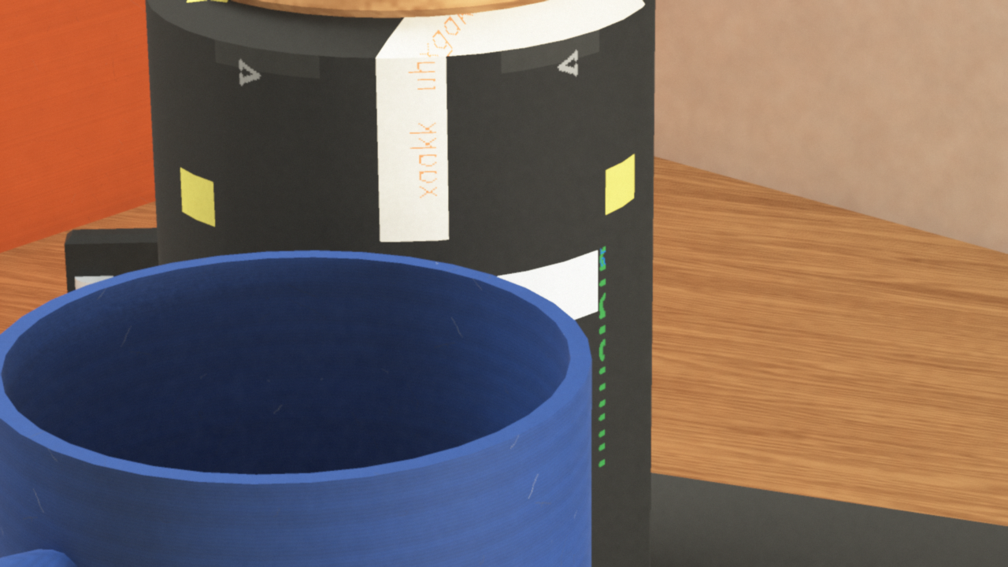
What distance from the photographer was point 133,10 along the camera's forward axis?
15.546 feet

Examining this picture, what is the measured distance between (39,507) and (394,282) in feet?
0.269

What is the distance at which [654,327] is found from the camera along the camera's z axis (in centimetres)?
435.8

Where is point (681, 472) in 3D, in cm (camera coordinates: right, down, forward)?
(22.1, 23.5, 390.6)

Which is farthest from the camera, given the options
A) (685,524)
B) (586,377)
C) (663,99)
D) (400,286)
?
(663,99)

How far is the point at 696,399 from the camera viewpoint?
4.121 meters

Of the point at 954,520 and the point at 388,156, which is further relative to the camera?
the point at 954,520

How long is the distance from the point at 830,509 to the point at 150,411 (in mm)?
201

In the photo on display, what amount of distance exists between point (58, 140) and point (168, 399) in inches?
167.32

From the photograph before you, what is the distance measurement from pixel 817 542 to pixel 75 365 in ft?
0.677

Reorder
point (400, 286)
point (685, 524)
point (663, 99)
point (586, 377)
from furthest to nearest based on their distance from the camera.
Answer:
point (663, 99) → point (685, 524) → point (400, 286) → point (586, 377)

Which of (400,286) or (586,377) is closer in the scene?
(586,377)

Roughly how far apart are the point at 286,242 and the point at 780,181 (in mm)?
4383

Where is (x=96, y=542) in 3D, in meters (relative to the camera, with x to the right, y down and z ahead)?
(-0.055, 0.035, 0.421)

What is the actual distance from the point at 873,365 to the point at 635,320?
370.1 centimetres

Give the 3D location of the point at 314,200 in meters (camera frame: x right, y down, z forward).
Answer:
(-0.031, -0.014, 0.521)

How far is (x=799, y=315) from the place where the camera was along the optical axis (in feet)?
14.427

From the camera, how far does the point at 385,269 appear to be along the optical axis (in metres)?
0.487

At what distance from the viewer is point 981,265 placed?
4.574 meters

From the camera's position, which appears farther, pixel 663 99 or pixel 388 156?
pixel 663 99

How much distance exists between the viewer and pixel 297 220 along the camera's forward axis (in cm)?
52.4

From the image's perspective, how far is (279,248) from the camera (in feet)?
1.729

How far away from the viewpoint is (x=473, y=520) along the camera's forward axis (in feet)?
1.385
